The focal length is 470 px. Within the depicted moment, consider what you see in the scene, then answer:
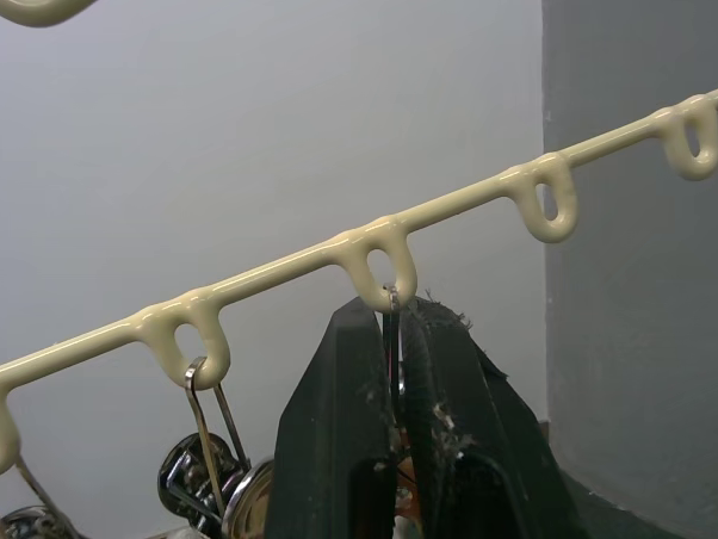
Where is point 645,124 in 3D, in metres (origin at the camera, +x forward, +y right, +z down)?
(0.114, 0.069, -0.035)

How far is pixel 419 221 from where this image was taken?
0.331 feet

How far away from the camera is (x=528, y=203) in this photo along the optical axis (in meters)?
0.11

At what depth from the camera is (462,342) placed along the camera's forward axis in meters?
0.08

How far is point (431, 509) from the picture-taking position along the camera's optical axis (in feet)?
0.21

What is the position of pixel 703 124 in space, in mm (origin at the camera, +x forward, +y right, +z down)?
(116, 84, -36)

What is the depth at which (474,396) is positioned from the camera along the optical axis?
0.07 metres

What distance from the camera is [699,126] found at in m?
0.12

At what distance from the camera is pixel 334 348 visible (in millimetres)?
77

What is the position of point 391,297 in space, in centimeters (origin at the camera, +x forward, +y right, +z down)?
(9.4, 0.6, 0.5)

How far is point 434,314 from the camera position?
0.275 ft

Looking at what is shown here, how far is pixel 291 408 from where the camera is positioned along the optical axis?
0.232 ft
